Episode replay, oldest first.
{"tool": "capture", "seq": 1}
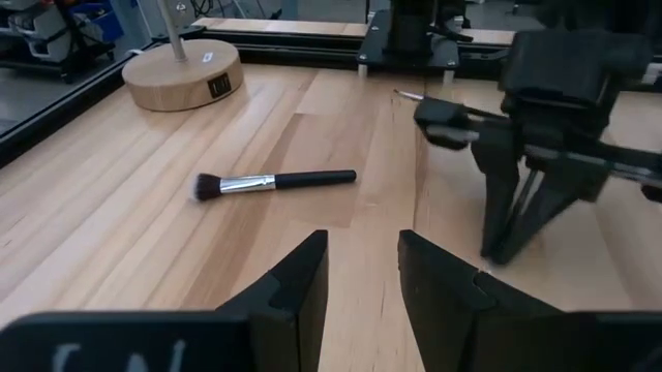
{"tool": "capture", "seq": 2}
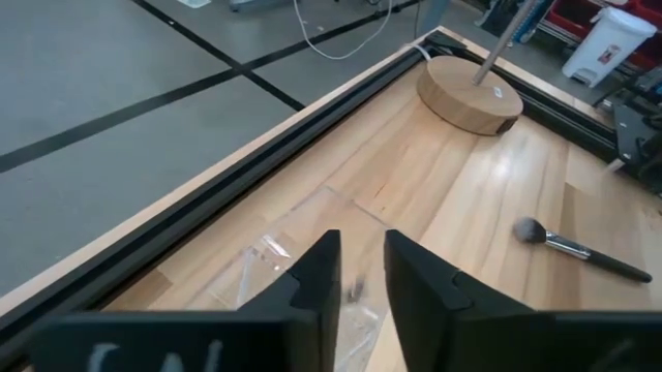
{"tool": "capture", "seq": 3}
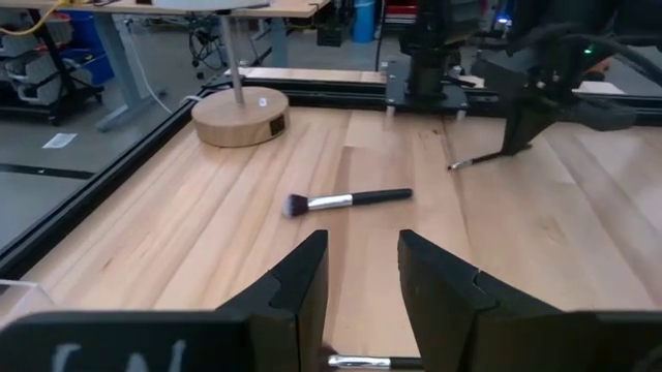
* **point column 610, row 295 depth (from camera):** 10.4 inches
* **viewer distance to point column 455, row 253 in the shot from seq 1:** 9.1 inches
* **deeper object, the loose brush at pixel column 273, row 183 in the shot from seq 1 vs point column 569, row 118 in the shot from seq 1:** The loose brush at pixel column 273, row 183 in the shot from seq 1
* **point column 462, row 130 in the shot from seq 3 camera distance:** 18.9 inches
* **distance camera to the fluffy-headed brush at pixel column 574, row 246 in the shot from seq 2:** 12.5 inches
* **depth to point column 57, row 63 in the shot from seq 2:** 58.6 inches
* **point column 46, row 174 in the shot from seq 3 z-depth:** 72.1 inches
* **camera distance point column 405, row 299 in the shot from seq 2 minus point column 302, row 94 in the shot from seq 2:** -69.9 inches
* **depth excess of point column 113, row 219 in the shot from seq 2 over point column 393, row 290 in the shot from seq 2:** 40.0 inches
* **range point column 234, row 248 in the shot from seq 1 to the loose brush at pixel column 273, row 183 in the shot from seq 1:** 2.5 inches
